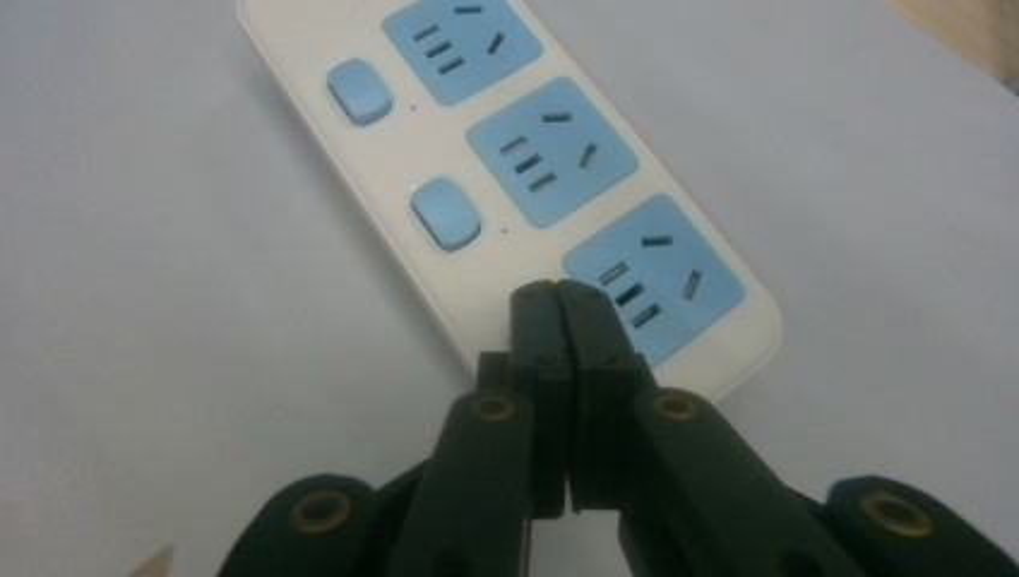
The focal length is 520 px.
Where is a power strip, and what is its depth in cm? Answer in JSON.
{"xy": [510, 188], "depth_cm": 13.2}
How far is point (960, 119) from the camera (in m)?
0.181
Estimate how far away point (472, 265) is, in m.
0.127
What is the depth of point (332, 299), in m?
0.152
